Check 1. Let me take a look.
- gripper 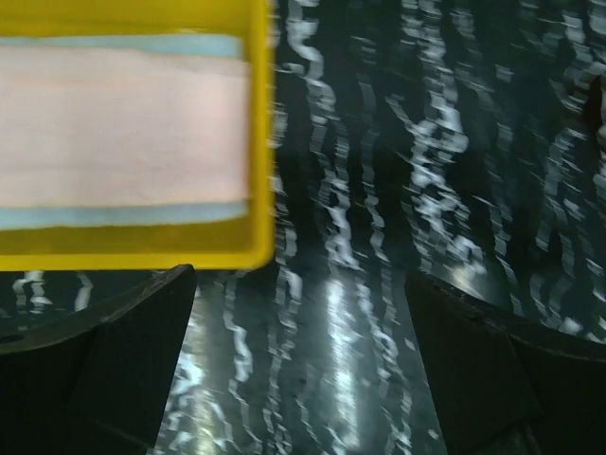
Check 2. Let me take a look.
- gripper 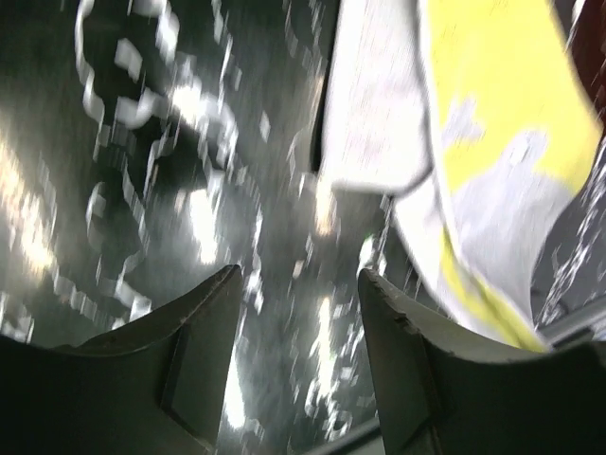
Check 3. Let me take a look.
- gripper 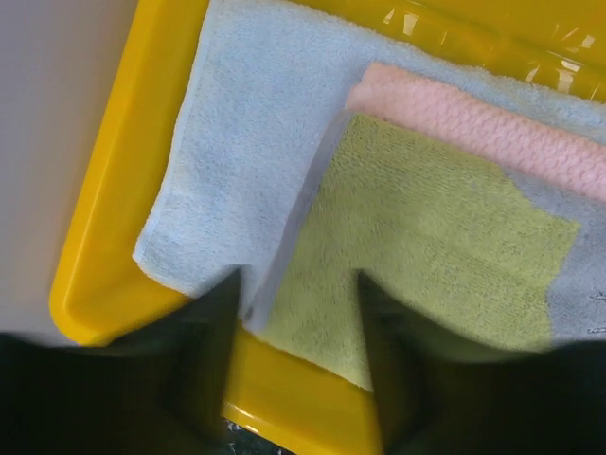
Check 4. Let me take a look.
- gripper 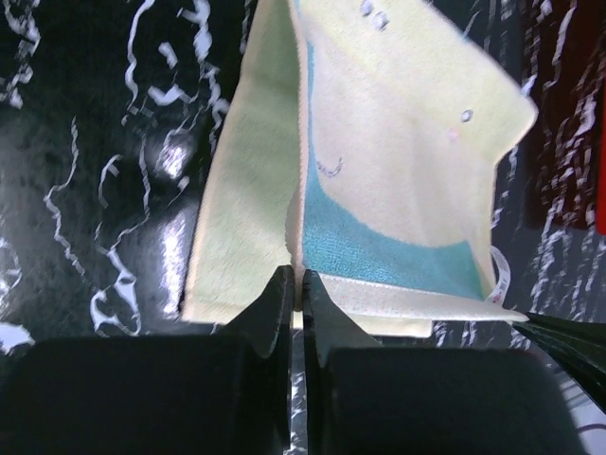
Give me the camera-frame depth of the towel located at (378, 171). 246 mm
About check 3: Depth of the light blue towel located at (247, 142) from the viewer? 201 mm
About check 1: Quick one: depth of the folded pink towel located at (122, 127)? 322 mm
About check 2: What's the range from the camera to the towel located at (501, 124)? 257 mm
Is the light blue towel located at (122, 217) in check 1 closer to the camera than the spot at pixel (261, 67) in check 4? no
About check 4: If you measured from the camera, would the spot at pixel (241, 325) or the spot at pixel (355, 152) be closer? the spot at pixel (241, 325)
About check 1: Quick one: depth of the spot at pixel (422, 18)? 394 mm
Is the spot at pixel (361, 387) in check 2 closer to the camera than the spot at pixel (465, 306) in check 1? no
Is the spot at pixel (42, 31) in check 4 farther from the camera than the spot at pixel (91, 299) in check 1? no
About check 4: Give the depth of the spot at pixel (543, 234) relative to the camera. 430 mm
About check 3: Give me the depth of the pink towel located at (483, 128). 166 mm
